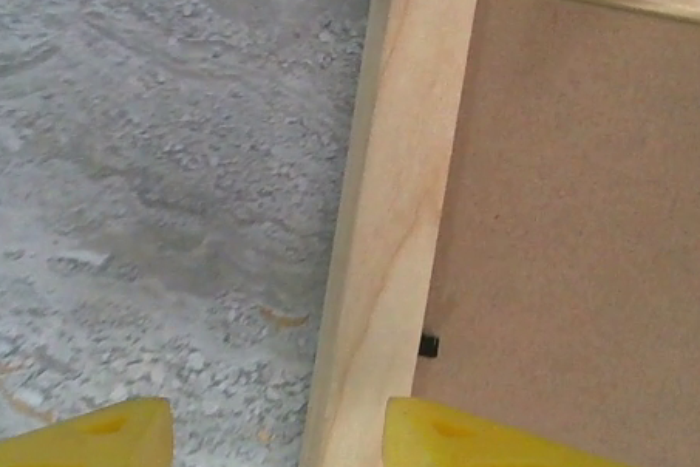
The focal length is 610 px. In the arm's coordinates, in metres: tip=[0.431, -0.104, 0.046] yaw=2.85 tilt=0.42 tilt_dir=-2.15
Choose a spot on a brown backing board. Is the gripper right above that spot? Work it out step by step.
Brown backing board: pixel (594, 296)
Going straight down, the gripper lands at: (261, 374)
Error right in the image ≈ 0.068 m
Error up in the image ≈ 0.014 m
Image right, in the arm's axes = (cos(yaw), sin(yaw)) = (cos(2.85), sin(2.85)) = (-0.958, 0.287)
Image up, in the arm's axes = (-sin(yaw), cos(yaw)) = (-0.287, -0.958)
Move = error right × image right + error up × image up = 0.068 × (-0.958, 0.287) + 0.014 × (-0.287, -0.958) = (-0.069, 0.006) m
Target = tip + move = (0.431, -0.104) + (-0.069, 0.006) = (0.362, -0.098) m
Length of the move = √((-0.069)² + 0.006²) = 0.069 m
Lined up (within 0.02 m)? 0.069 ≥ 0.02, so no
